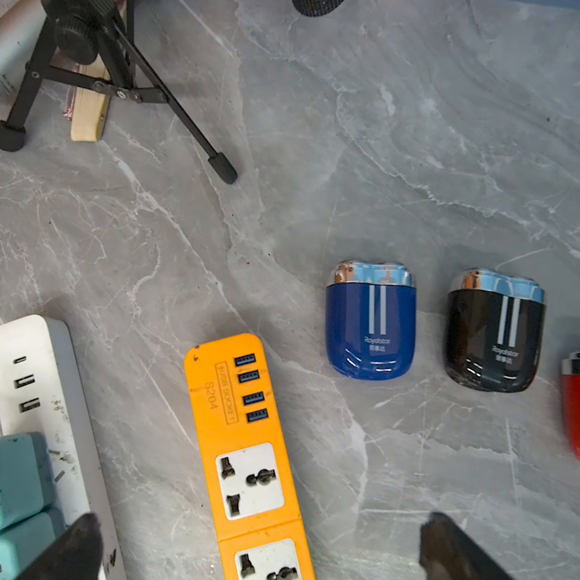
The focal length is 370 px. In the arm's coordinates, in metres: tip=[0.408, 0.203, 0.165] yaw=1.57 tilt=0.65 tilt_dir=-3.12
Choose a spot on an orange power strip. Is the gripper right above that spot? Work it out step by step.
Orange power strip: pixel (247, 485)
Where the gripper would land: (268, 459)
Error right in the image ~ -0.011 m
Error up in the image ~ -0.013 m
Image right, in the arm's axes = (cos(yaw), sin(yaw)) = (cos(1.57), sin(1.57)) = (0.001, 1.000)
Image up, in the arm's axes = (-sin(yaw), cos(yaw)) = (-1.000, 0.001)
Move = error right * image right + error up * image up = -0.011 * (0.001, 1.000) + (-0.013) * (-1.000, 0.001) = (0.013, -0.011) m
Goal = tip + move = (0.408, 0.203) + (0.013, -0.011) = (0.421, 0.192) m
Length of the move = sqrt(0.013**2 + (-0.011)**2) = 0.017 m
Lined up (within 0.02 m)? 0.017 < 0.02, so yes
